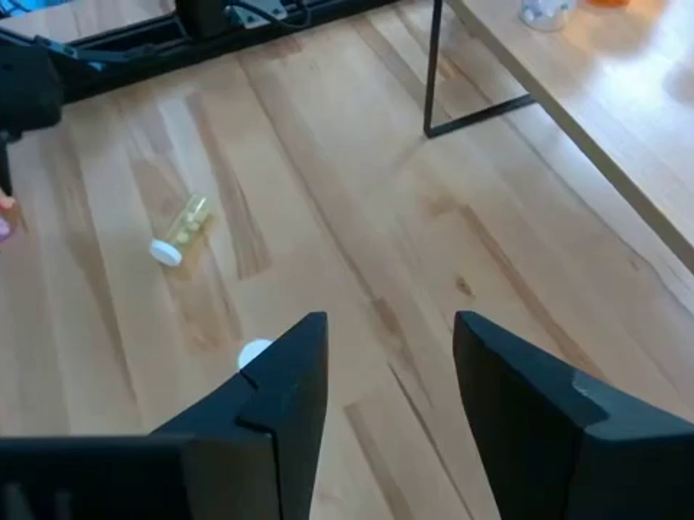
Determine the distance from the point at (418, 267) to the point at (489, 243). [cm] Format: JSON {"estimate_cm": 6.5}
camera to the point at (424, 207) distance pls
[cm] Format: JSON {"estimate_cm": 41.4}
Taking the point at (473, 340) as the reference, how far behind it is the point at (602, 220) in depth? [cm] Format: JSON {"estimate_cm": 30.8}
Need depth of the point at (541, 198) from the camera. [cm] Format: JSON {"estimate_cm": 41.3}
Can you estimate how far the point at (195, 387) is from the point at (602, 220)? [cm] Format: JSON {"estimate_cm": 35.8}
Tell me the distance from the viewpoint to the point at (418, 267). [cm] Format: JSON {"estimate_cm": 38.4}
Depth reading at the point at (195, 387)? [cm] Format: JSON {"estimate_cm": 34.2}
